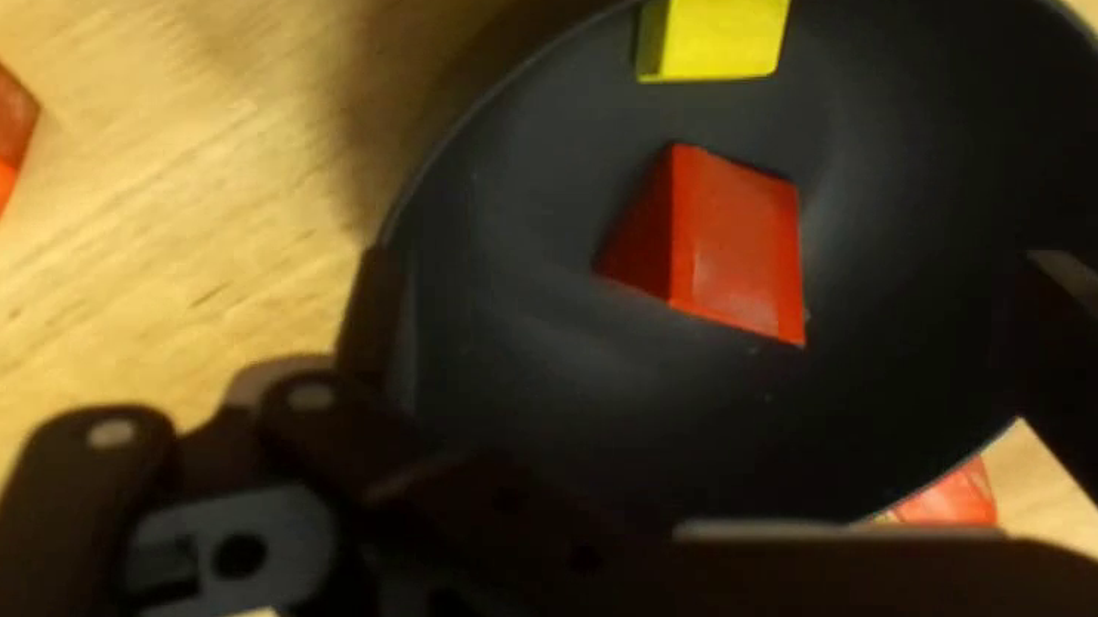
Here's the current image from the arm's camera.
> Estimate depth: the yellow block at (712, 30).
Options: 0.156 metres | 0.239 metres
0.239 metres
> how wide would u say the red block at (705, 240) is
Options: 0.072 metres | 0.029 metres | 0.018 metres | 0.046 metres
0.046 metres
